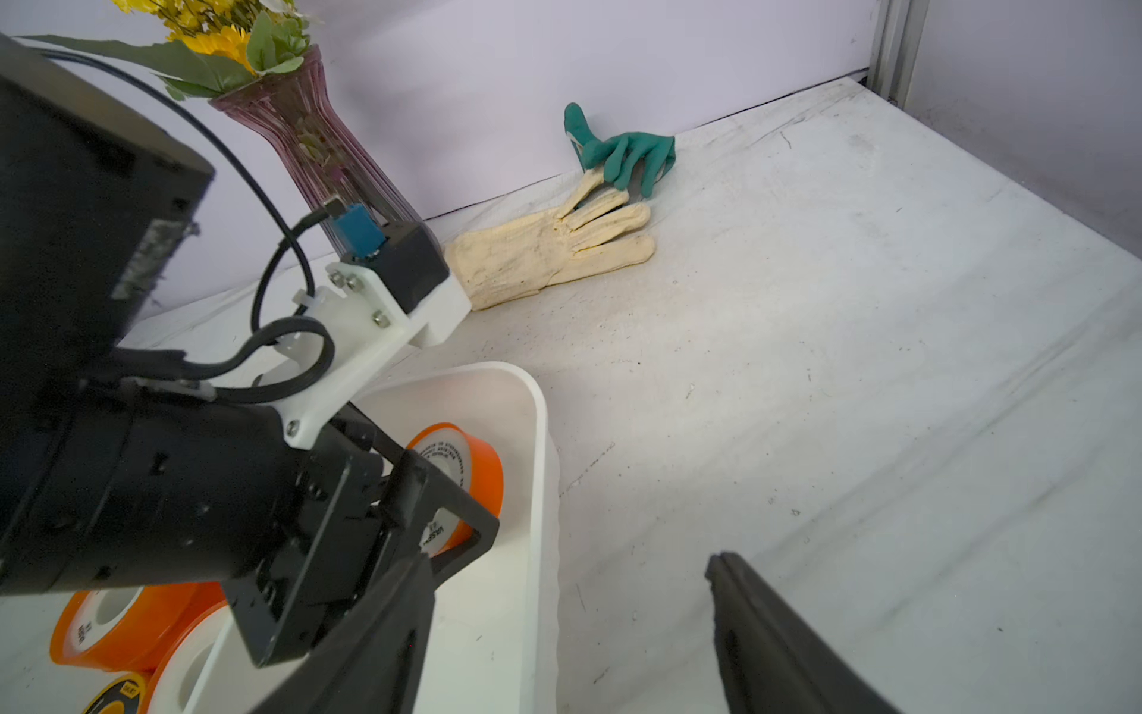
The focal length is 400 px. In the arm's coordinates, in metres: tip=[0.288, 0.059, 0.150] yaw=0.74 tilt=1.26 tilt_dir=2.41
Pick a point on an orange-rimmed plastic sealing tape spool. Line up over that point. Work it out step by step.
Orange-rimmed plastic sealing tape spool: at (466, 457)
Going straight down, the gripper lands at: (654, 675)
Error right in the image ≈ -0.082 m
Error up in the image ≈ 0.085 m
Image right, in the arm's axes = (cos(yaw), sin(yaw)) = (cos(0.74), sin(0.74)) = (0.738, 0.674)
Image up, in the arm's axes = (-sin(yaw), cos(yaw)) = (-0.674, 0.738)
Move = error right × image right + error up × image up = -0.082 × (0.738, 0.674) + 0.085 × (-0.674, 0.738) = (-0.118, 0.007) m
Target = tip + move = (0.288, 0.059) + (-0.118, 0.007) = (0.170, 0.066) m
Length of the move = √((-0.118)² + 0.007²) = 0.118 m
Already lined up (within 0.02 m)? 0.118 ≥ 0.02, so no
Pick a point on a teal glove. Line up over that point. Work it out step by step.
Teal glove: at (628, 147)
Going straight down, the gripper lands at: (654, 675)
Error right in the image ≈ 0.043 m, ignoring height (the point only appears left of the landing spot because of the viewpoint)
Error up in the image ≈ 0.403 m
Image right, in the arm's axes = (cos(yaw), sin(yaw)) = (cos(0.74), sin(0.74)) = (0.738, 0.674)
Image up, in the arm's axes = (-sin(yaw), cos(yaw)) = (-0.674, 0.738)
Move = error right × image right + error up × image up = 0.043 × (0.738, 0.674) + 0.403 × (-0.674, 0.738) = (-0.240, 0.326) m
Target = tip + move = (0.288, 0.059) + (-0.240, 0.326) = (0.048, 0.385) m
Length of the move = √((-0.240)² + 0.326²) = 0.405 m
Already lined up (within 0.02 m)? 0.405 ≥ 0.02, so no
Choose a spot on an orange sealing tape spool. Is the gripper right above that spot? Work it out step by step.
Orange sealing tape spool: at (116, 628)
Going straight down, the gripper lands at: (654, 675)
Error right in the image ≈ -0.300 m
Error up in the image ≈ 0.023 m
Image right, in the arm's axes = (cos(yaw), sin(yaw)) = (cos(0.74), sin(0.74)) = (0.738, 0.674)
Image up, in the arm's axes = (-sin(yaw), cos(yaw)) = (-0.674, 0.738)
Move = error right × image right + error up × image up = -0.300 × (0.738, 0.674) + 0.023 × (-0.674, 0.738) = (-0.237, -0.185) m
Target = tip + move = (0.288, 0.059) + (-0.237, -0.185) = (0.051, -0.126) m
Length of the move = √((-0.237)² + (-0.185)²) = 0.301 m
Lined up (within 0.02 m)? 0.301 ≥ 0.02, so no
